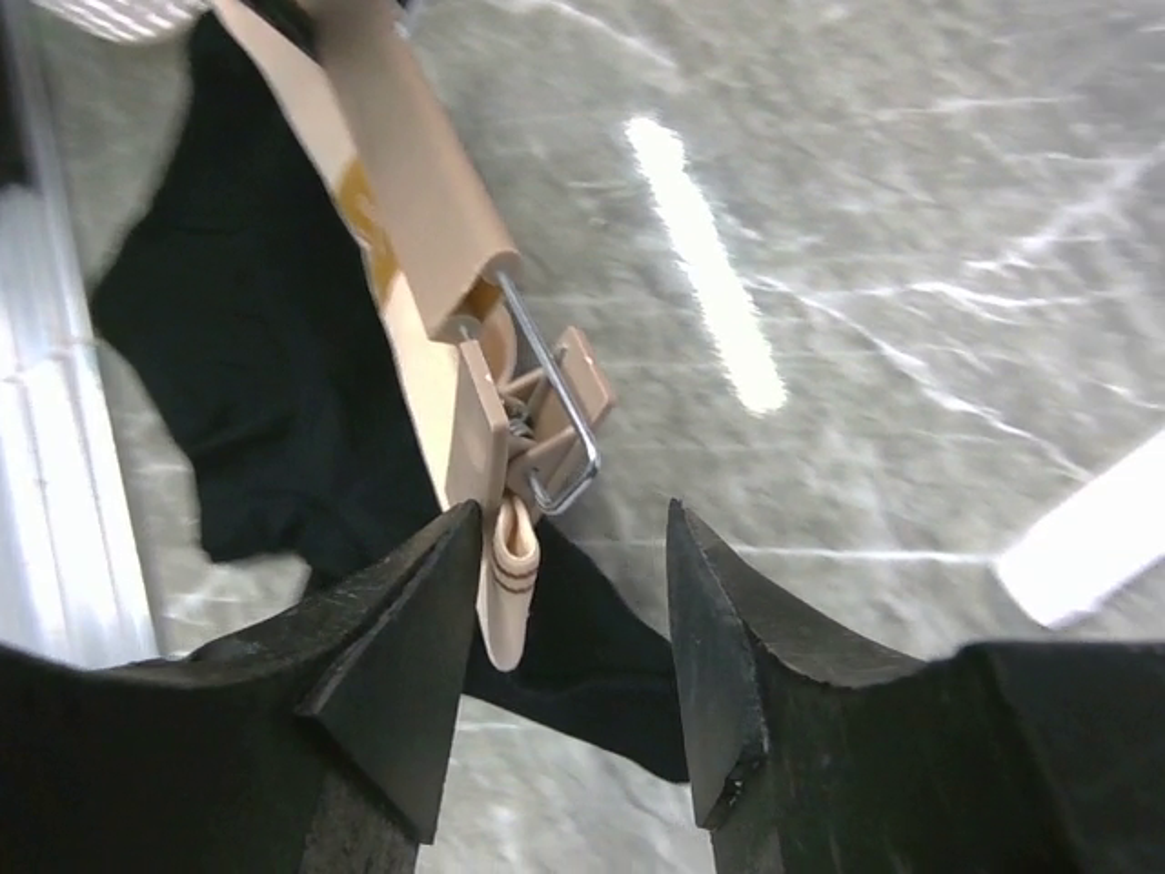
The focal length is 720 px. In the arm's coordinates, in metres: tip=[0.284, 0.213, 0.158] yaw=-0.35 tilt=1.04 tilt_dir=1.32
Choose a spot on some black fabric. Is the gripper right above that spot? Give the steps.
Black fabric: pixel (232, 299)
Where the gripper would land: (570, 521)
Error right in the picture ≈ -0.199 m
Error up in the picture ≈ 0.111 m
Picture right, in the arm's axes = (cos(yaw), sin(yaw)) = (cos(-0.35), sin(-0.35)) = (0.939, -0.343)
Picture up, in the arm's axes = (-sin(yaw), cos(yaw)) = (0.343, 0.939)
Move = error right × picture right + error up × picture up = -0.199 × (0.939, -0.343) + 0.111 × (0.343, 0.939) = (-0.149, 0.172) m
Target = tip + move = (0.284, 0.213) + (-0.149, 0.172) = (0.135, 0.385) m
Distance to move = √((-0.149)² + 0.172²) = 0.228 m
Lined up (within 0.02 m)? 0.228 ≥ 0.02, so no
